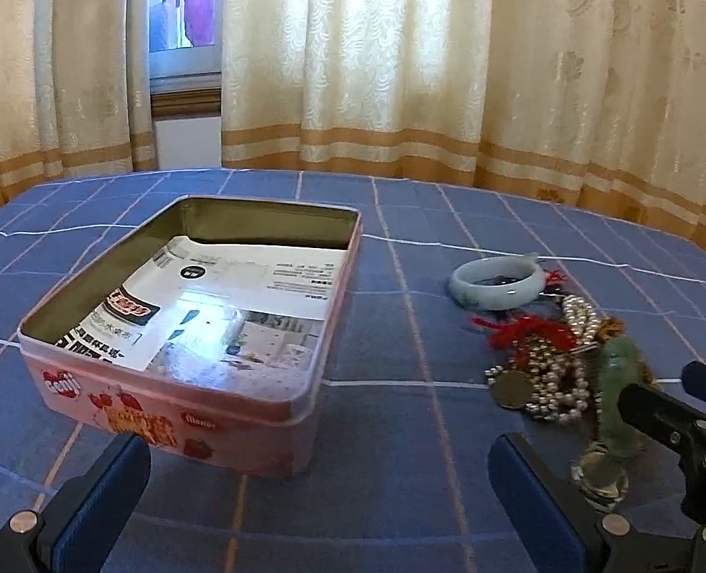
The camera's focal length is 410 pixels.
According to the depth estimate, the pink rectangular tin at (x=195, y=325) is 235 millimeters from the camera.
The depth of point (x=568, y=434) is 185 millimeters.
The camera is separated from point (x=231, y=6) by 625 millimeters.
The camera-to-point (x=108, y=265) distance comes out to 222 millimeters.
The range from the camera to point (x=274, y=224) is 312 millimeters.
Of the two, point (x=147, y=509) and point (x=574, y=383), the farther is point (x=574, y=383).
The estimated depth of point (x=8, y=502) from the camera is 108 millimeters.
